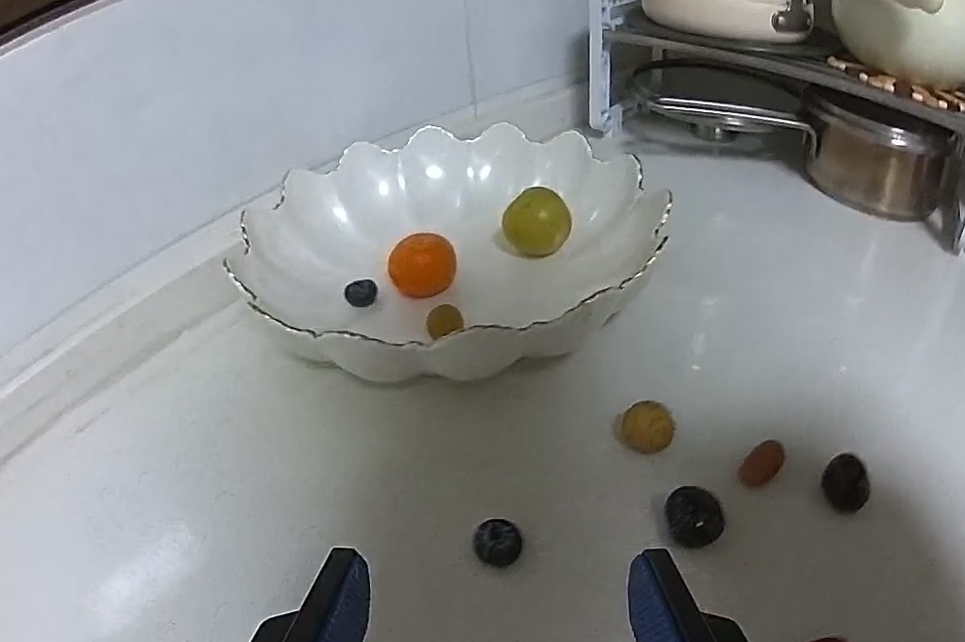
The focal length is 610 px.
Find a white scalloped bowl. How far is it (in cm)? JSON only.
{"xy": [325, 231], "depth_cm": 43.8}
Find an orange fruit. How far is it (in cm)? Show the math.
Pixel: (425, 257)
Edges: (387, 265), (456, 265)
Size in pixels = 456 - 387 = 69 px
True size: about 4.5 cm
Depth = focal length * true size / size in pixels = 610 * 4.5 / 69 = 39.8 cm
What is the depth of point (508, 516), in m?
0.289
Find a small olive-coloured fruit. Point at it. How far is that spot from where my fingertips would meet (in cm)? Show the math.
Where the fingertips would meet: pixel (497, 564), depth: about 13.1 cm
Small olive-coloured fruit: pixel (535, 222), depth: about 40.3 cm
Ahead = object depth - fingertip depth = 40.3 - 13.1 = 27.2 cm
Right of the fingertips: about 2.5 cm
Down from the fingertips: about -15.9 cm
Distance = sqrt(ahead^2 + right^2 + down^2) = sqrt(27.2^2 + 2.5^2 + (-15.9)^2) = 31.6 cm
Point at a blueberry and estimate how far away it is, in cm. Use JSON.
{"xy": [695, 518], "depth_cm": 25.6}
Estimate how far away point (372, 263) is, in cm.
44.3
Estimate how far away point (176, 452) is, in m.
0.332
